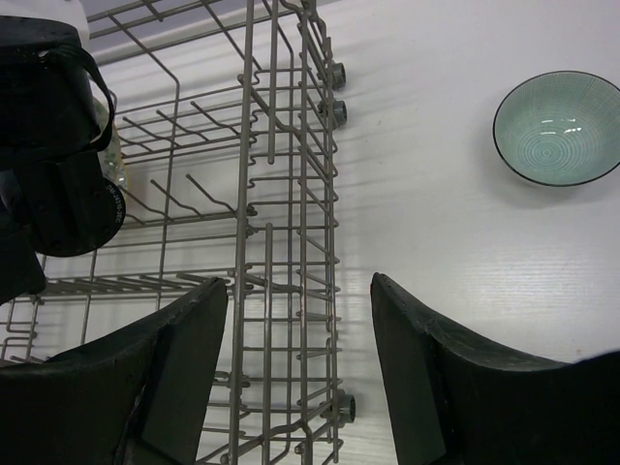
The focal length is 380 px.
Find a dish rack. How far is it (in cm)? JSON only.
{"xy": [265, 399], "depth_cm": 22.2}
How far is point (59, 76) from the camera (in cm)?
17.6
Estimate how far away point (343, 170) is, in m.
0.452
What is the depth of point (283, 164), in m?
0.463
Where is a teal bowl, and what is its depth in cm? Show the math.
Pixel: (556, 125)
Endpoints: (556, 72), (556, 185)
Apparent size = 185 − 72 = 113 px
True size ≈ 10.4 cm
Depth = focal length × true size ÷ apparent size = 380 × 10.4 ÷ 113 = 35.0 cm
